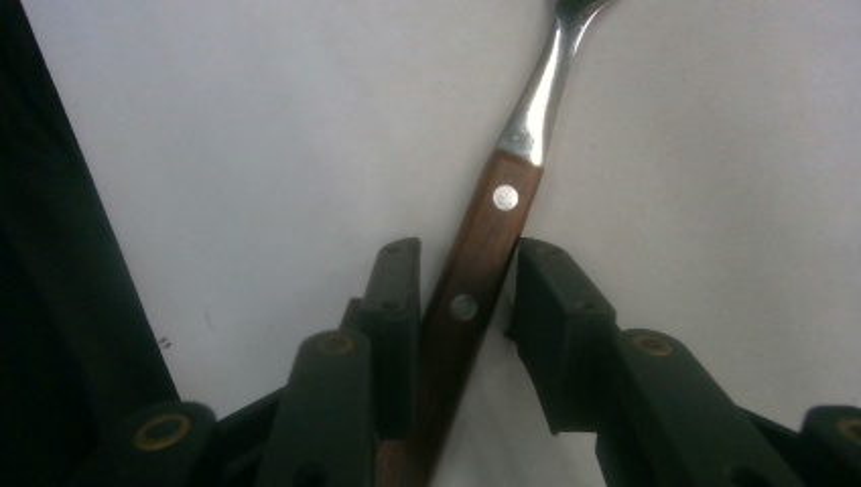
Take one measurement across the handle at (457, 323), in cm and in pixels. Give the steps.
Actual span ≈ 1.2 cm
Endpoints: (427, 313), (483, 333)
Apparent span = √((483 - 427)² + (333 - 313)²) = 59 px
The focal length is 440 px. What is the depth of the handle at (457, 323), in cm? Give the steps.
Depth = focal length · actual span / apparent span = 440 · 1.2 / 59 = 8.9 cm
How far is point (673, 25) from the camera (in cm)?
11.2
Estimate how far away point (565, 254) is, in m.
0.088
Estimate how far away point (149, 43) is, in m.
0.113
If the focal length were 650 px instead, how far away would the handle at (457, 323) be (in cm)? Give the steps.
Depth = focal length · actual span / apparent span = 650 · 1.2 / 59 = 13.2 cm
